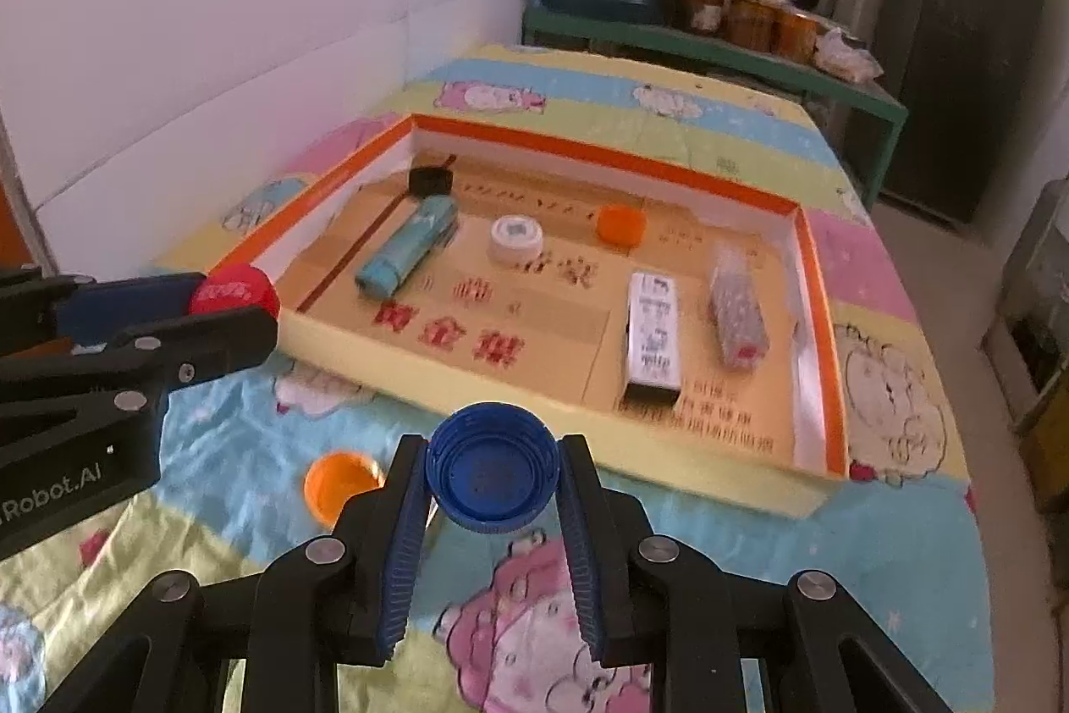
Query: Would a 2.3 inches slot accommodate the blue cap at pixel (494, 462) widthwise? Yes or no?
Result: yes
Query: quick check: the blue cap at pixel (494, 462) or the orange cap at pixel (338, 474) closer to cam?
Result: the blue cap
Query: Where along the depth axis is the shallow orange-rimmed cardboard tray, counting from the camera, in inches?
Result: approximately 10.0 inches
